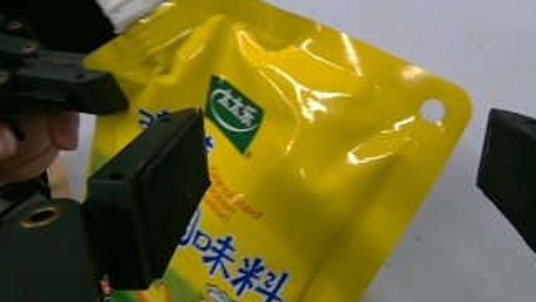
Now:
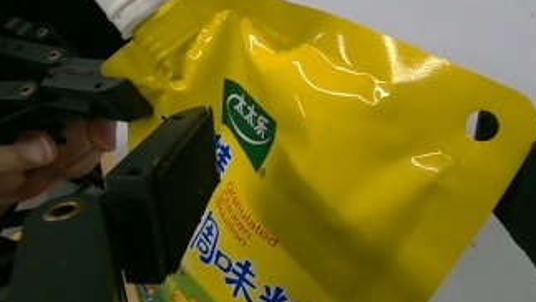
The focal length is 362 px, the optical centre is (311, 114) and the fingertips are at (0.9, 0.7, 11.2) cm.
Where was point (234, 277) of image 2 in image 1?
[213, 255]
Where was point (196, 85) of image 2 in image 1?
[183, 79]
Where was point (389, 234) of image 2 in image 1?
[356, 204]
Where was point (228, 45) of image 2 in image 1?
[218, 46]
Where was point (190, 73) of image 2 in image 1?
[179, 68]
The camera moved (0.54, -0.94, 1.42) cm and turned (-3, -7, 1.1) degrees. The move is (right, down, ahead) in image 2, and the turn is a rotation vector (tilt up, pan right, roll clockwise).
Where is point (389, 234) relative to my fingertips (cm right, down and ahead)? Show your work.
Same point in image 1: (356, 204)
Lens distortion: small
Without the rotation = (356, 204) rotated by (3, 7, -1.1) degrees = (403, 185)
Shift in y = 185 - 234 = -49 px
Pixels from centre = 185 - 114 = 71 px
Depth = (focal length × move down - pixels from centre × move ahead) / shift = (362 × (-0.94) - 71 × 1.42) / (-49) = (-340.28 - 100.82) / (-49) = -441.1 / (-49) = 9.0 cm
Right of the camera = (x - centre x) × depth / focal length = (389 - 311) × 9.0 / 362 = 1.9 cm
Down from the camera = (y - centre y) × depth / focal length = (234 - 114) × 9.0 / 362 = 3.0 cm
Offset = (right, down, depth) - fingertips = (1.9, 3.0, 9.0) - (0.9, 0.7, 11.2) = (1.0, 2.3, -2.2) cm
Would closing now pinch that exact spot? maybe
